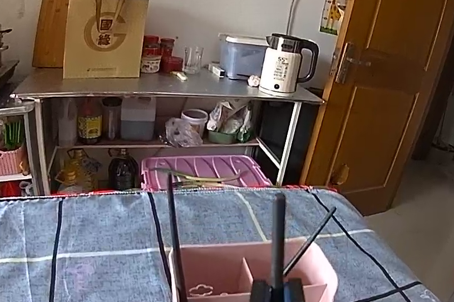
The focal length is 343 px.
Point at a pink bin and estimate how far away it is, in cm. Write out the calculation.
Location: (202, 171)
Edges: (141, 174), (261, 170)
Size in pixels = √((261 - 141)² + (174 - 170)²) = 120 px
Actual size ≈ 54.1 cm
Depth = focal length · actual size / size in pixels = 343 · 54.1 / 120 = 154.6 cm
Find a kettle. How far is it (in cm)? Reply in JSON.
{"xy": [285, 64], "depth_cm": 122.7}
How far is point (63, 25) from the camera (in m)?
1.097
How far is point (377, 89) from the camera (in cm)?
152.3
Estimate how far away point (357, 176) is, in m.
1.824
